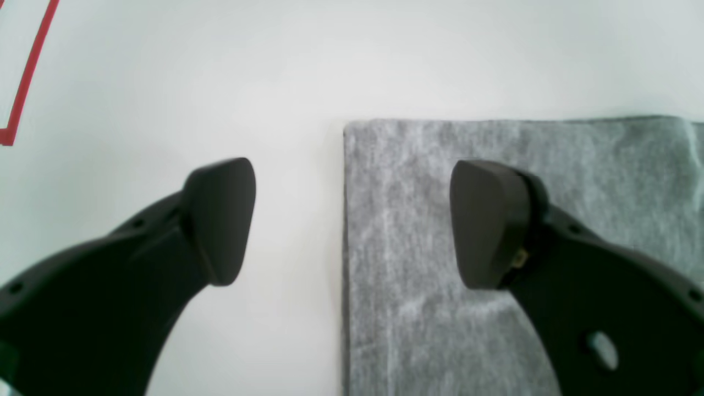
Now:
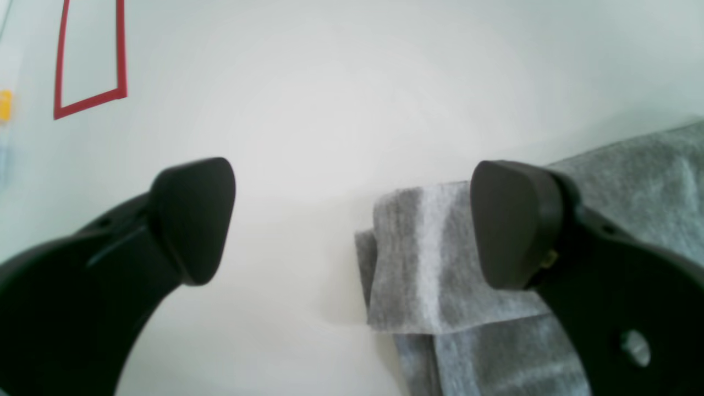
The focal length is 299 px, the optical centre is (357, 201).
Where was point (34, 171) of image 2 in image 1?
out of view
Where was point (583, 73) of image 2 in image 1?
hidden
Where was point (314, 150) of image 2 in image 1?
[258, 333]
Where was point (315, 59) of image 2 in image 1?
[297, 197]
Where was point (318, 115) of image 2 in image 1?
[279, 283]
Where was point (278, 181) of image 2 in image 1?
[192, 361]
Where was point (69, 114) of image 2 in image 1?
out of view
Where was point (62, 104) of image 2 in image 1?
out of view
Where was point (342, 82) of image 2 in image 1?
[325, 245]
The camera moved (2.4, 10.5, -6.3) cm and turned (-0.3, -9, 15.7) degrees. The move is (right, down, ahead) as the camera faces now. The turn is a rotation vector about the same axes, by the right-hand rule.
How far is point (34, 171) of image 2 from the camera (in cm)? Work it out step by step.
Match in image 1: out of view, so can't triangulate
Estimated depth ≈ 26.0 cm
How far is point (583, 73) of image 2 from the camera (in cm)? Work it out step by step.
Match in image 1: hidden, so can't triangulate
Estimated depth ≈ 18.1 cm
